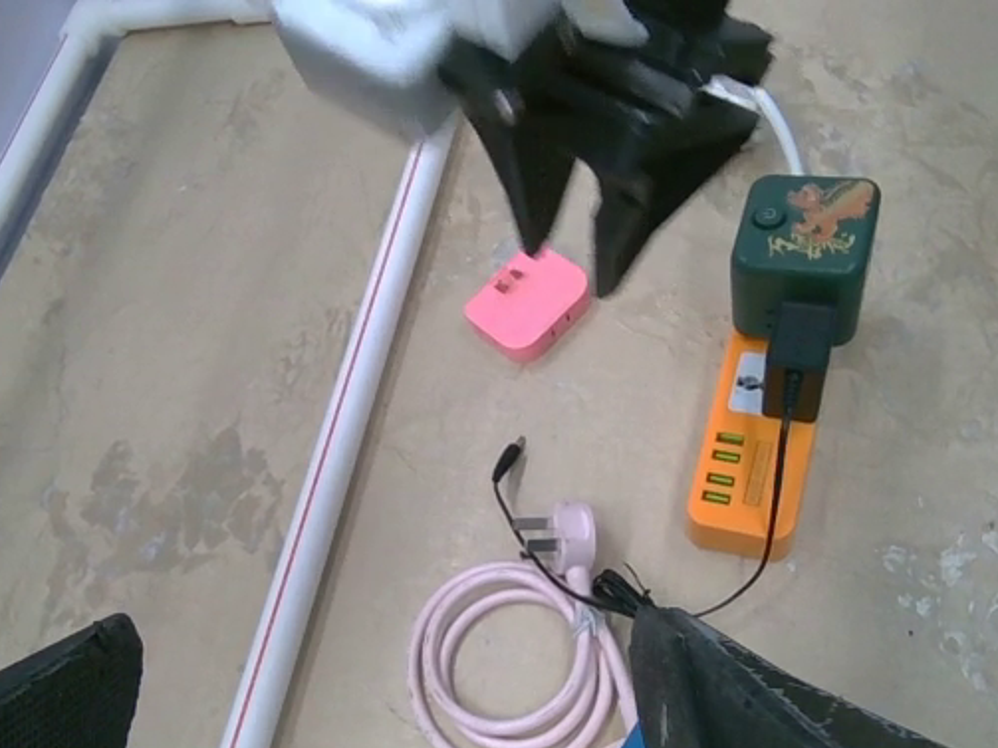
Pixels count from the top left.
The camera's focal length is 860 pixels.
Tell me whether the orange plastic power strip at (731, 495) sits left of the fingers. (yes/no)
No
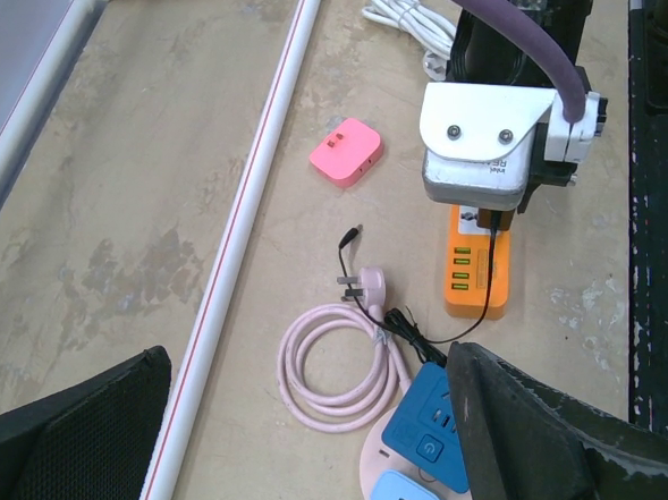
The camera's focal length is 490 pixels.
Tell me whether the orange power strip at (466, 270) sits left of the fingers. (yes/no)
No
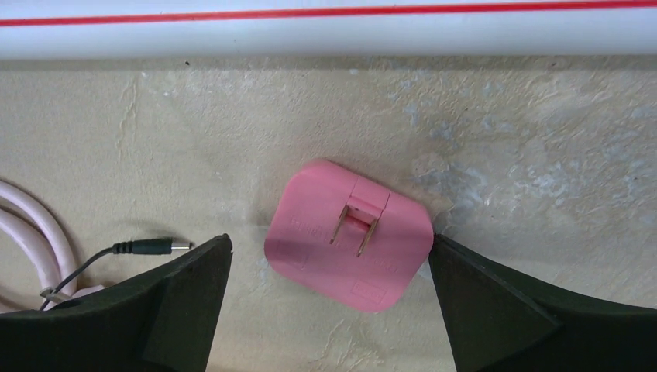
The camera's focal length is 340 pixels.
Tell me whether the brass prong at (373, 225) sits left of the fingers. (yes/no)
No
